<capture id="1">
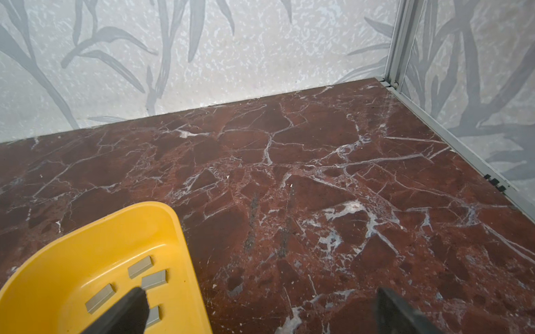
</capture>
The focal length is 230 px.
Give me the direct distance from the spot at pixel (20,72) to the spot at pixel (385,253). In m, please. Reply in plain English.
The estimated distance from the spot at pixel (385,253) to the spot at pixel (20,72) is 0.774 meters.
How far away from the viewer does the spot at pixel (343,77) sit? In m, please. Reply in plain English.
From the viewpoint of this photo, the spot at pixel (343,77) is 0.581 meters away.
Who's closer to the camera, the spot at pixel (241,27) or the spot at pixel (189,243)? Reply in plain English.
The nearer to the camera, of the spot at pixel (241,27) and the spot at pixel (189,243), is the spot at pixel (189,243).
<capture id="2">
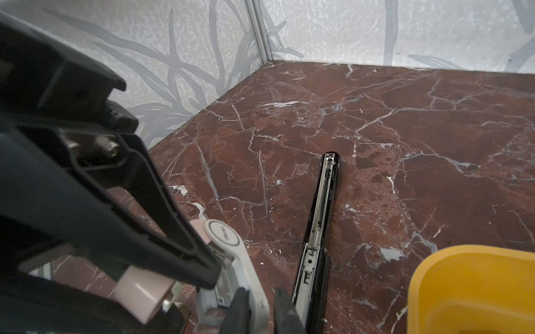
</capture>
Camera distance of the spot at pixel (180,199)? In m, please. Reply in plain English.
From where the picture was taken, the spot at pixel (180,199) is about 0.402 meters away.
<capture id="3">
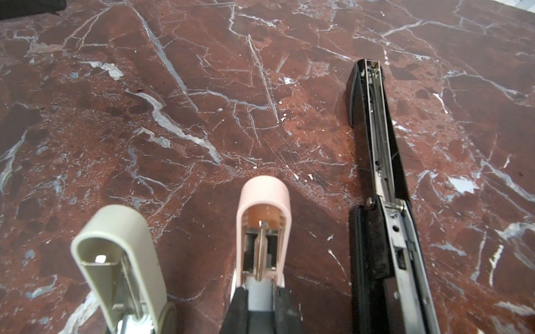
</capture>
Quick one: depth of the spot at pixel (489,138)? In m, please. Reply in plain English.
The spot at pixel (489,138) is at a depth of 0.217 meters.
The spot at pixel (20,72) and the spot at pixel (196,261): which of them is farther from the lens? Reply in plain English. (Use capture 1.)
Between the spot at pixel (20,72) and the spot at pixel (196,261), the greater distance from the camera belongs to the spot at pixel (20,72).
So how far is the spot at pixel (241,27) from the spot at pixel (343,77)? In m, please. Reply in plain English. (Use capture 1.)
The distance of the spot at pixel (241,27) from the spot at pixel (343,77) is about 0.270 meters.
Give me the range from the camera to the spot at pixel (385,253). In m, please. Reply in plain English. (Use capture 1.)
The depth at the spot at pixel (385,253) is 0.254 meters.
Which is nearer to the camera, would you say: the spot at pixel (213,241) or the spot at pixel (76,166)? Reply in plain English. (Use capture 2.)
Of the two, the spot at pixel (213,241) and the spot at pixel (76,166), the one nearest the camera is the spot at pixel (76,166).
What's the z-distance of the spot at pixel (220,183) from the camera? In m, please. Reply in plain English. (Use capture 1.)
The spot at pixel (220,183) appears at a camera distance of 0.355 meters.
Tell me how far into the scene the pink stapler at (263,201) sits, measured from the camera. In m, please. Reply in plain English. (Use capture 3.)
From the lens, the pink stapler at (263,201) is about 0.089 meters away.
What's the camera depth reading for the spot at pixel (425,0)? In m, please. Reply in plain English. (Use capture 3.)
From where the picture was taken, the spot at pixel (425,0) is about 0.359 meters away.
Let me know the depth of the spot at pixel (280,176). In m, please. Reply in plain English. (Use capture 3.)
The range from the camera to the spot at pixel (280,176) is 0.181 meters.
